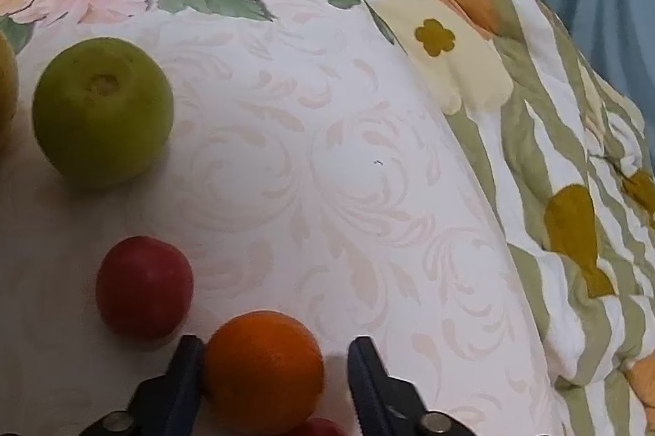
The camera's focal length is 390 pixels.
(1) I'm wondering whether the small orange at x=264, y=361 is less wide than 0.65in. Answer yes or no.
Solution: No.
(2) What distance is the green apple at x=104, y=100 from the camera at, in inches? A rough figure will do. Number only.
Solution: 4
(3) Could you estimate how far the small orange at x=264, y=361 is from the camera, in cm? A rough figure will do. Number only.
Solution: 10
